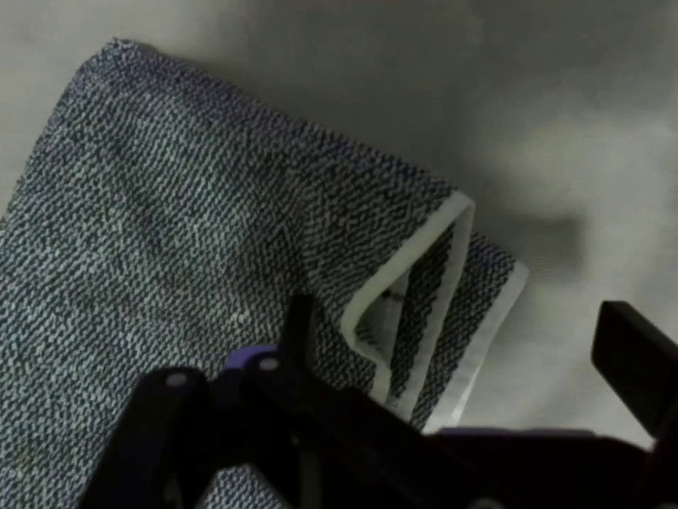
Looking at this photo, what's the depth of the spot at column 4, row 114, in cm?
26.4
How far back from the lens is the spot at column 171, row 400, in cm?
10.2
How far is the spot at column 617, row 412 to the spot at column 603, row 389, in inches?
0.5
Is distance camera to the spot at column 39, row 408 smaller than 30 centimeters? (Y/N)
Y
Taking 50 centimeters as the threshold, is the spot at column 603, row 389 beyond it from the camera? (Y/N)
N
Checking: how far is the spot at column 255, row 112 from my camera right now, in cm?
20.5
